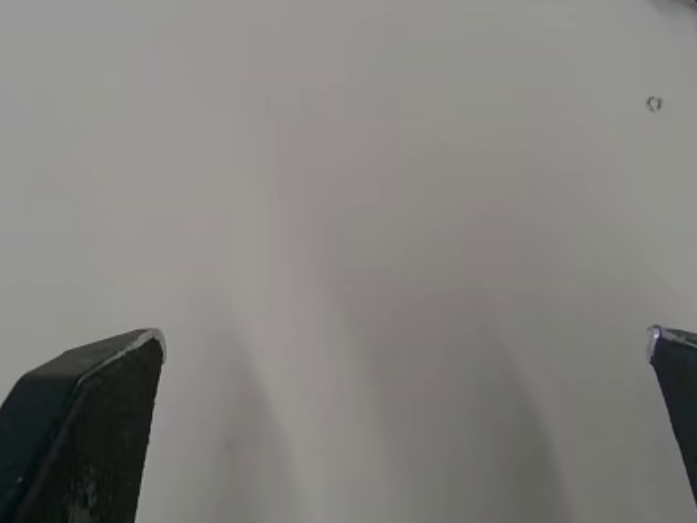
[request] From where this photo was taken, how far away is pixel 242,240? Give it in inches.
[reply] ~5.6 in
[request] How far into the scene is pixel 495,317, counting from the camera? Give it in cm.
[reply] ~13.1 cm
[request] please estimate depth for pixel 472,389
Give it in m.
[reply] ~0.127 m
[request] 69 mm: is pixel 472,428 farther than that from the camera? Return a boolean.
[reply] true
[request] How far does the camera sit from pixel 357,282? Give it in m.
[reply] ~0.137 m
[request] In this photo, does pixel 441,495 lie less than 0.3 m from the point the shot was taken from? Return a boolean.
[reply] true
